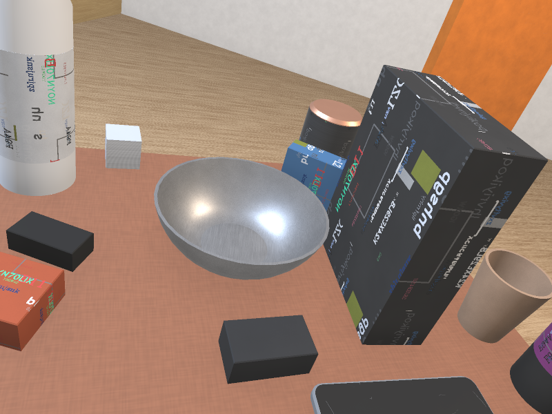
> the surface at 28,47 further than 17 cm from cam
True or false?
True.
> Looking at this photo, is the bowl at 240,217 farther from the camera than the box at 50,241? True or false?
True.
> How far away from the viewer does the cup at 499,299 sit? No need to be exact.
Estimated at 41 cm.
> what is distance of the surface at 58,227 to the camera
No need to be exact.
The depth is 39 cm.
> For this image, determine the depth of the surface at 2,156. No need to be exact.
43 cm or so.
